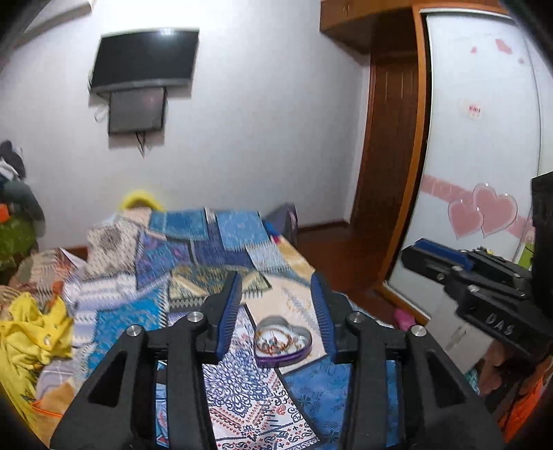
Taking depth into account, the patterned bedspread at (193, 277) and the heart-shaped purple-rimmed tin at (283, 341) are 0.9 feet apart.
From the camera's viewpoint, the closer of the patterned bedspread at (193, 277) and the heart-shaped purple-rimmed tin at (283, 341) is the heart-shaped purple-rimmed tin.
In camera coordinates, the wooden door at (387, 155) has a depth of 5.8 feet.
